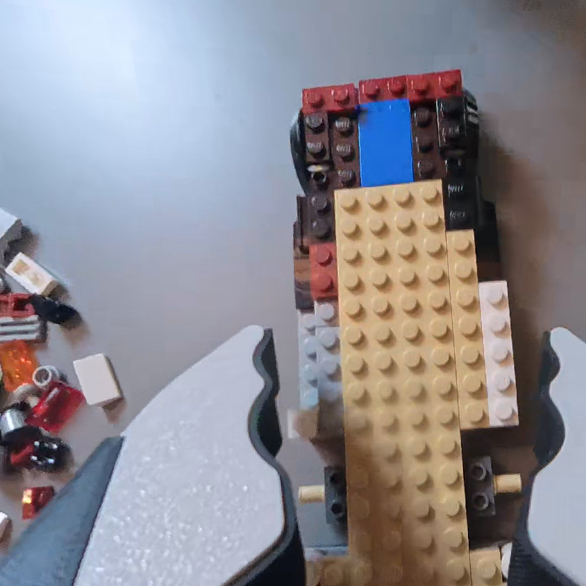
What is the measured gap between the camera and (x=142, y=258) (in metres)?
0.20

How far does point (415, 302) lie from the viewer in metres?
0.14

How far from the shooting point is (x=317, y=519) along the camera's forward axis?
0.15 meters

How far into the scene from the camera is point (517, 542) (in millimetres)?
63

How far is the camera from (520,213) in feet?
0.53

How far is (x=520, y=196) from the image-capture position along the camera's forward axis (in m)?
0.16

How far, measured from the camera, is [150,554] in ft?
0.23

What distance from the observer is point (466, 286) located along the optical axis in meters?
0.14

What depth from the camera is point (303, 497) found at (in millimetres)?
147
